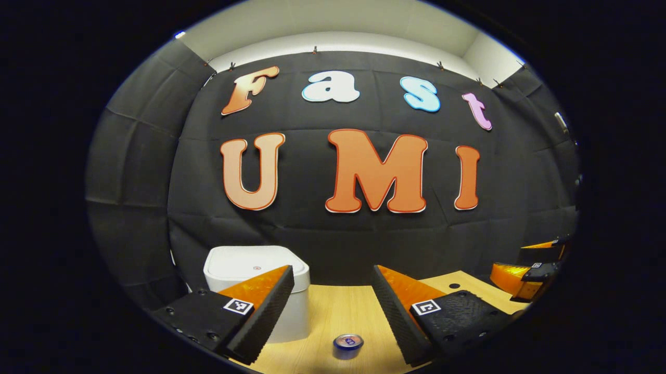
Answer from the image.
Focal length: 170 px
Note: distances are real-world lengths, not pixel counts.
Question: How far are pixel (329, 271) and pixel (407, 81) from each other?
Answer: ~44.4 inches

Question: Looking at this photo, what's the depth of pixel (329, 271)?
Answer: ~26.1 inches

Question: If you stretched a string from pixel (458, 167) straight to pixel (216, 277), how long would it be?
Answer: ~36.2 inches

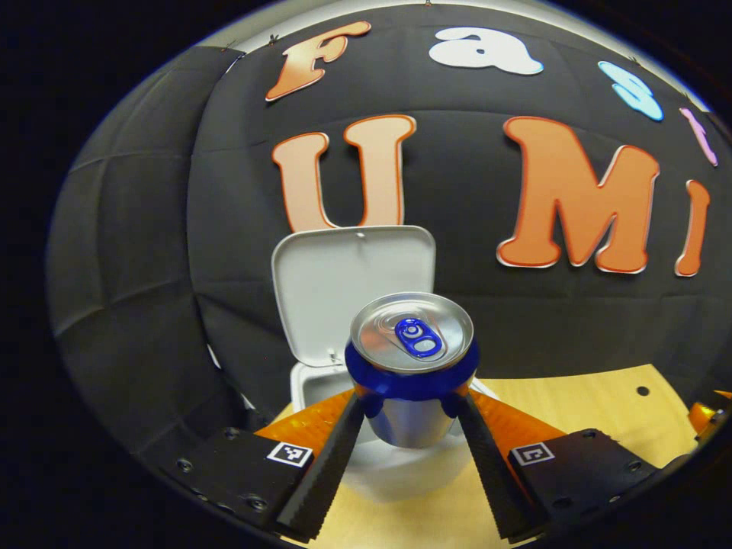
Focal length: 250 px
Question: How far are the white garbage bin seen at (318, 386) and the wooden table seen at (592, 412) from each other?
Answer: ~28.4 inches

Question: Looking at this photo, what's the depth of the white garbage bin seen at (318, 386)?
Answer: ~14.5 inches

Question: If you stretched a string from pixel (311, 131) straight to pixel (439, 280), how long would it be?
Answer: ~18.5 inches

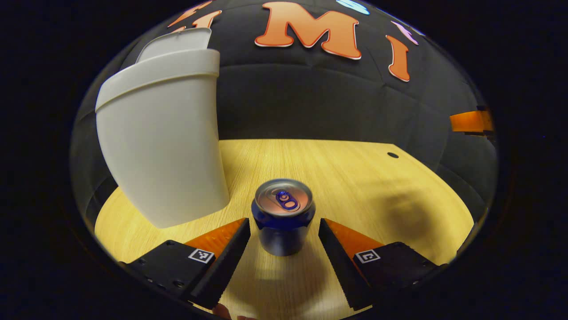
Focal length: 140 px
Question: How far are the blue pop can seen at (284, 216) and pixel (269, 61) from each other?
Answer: ~20.9 inches

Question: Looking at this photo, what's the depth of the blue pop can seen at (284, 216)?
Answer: ~4.4 inches

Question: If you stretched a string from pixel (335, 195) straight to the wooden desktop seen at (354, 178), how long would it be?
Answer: ~4.3 inches

